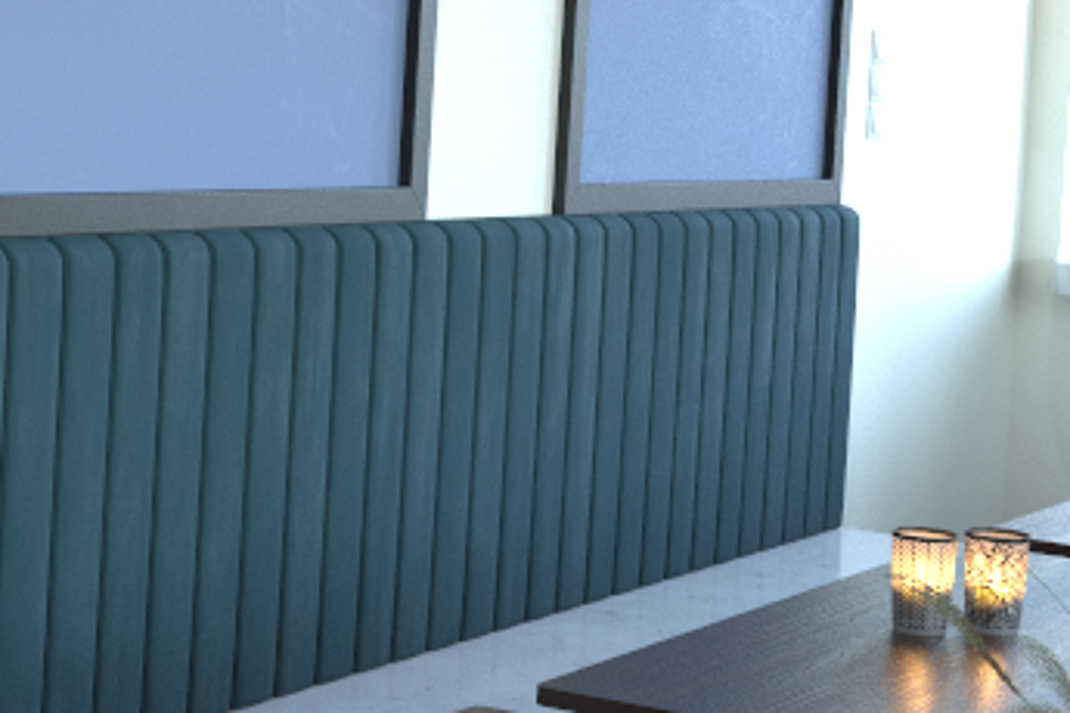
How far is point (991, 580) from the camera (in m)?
3.301
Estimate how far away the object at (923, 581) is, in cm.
331.3
